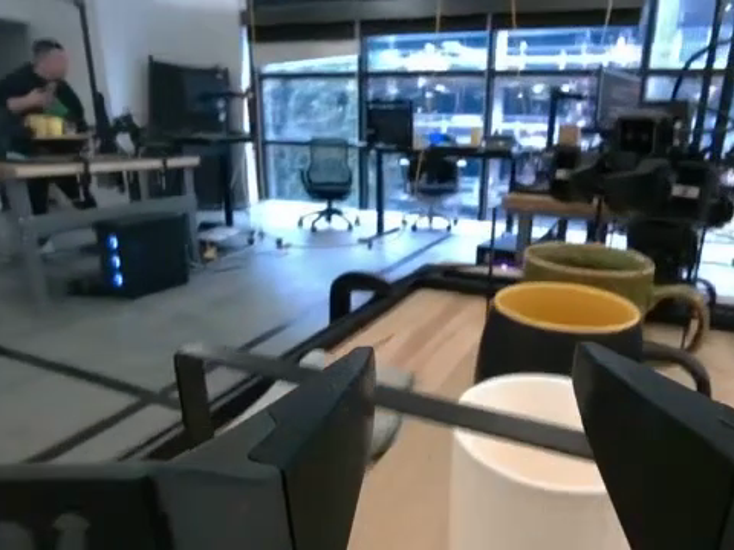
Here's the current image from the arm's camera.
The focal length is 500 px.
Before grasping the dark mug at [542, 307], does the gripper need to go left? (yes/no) No
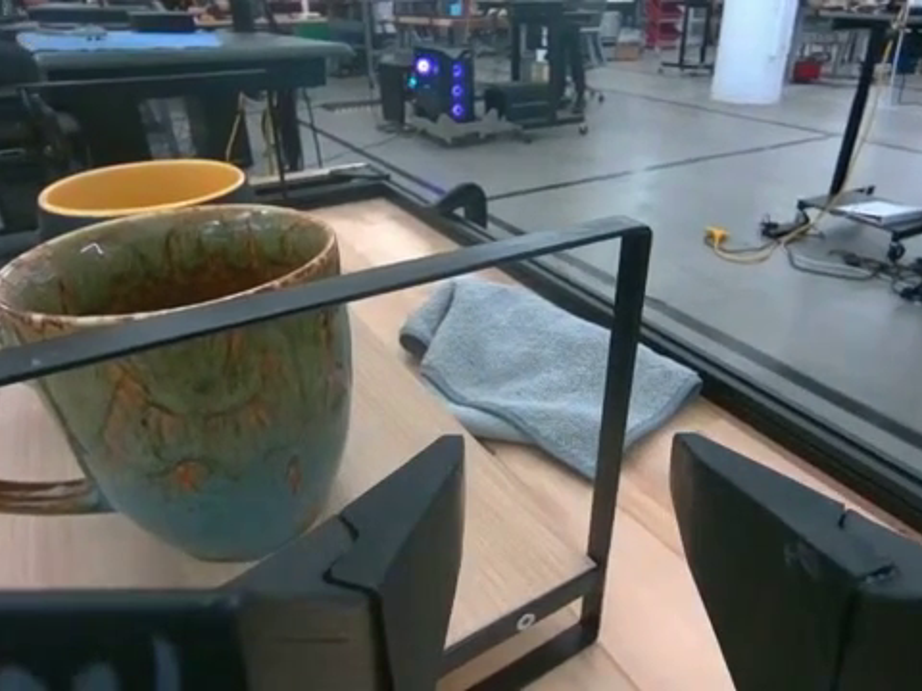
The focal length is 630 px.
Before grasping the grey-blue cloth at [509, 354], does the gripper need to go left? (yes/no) Yes
